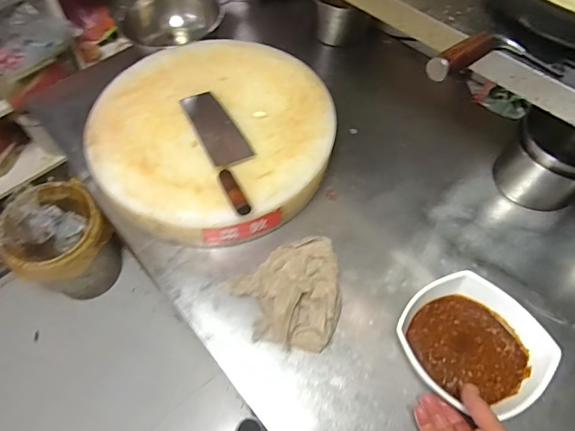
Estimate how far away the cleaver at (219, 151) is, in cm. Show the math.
Endpoints: (189, 96), (249, 213)
Physical span ≈ 23.5 cm
Span in the image = √((249 − 189)² + (213 − 96)²) = 131 px
Focal length ≈ 400 px
Depth = focal length × physical span / span in the image = 400 × 23.5 / 131 = 71.8 cm
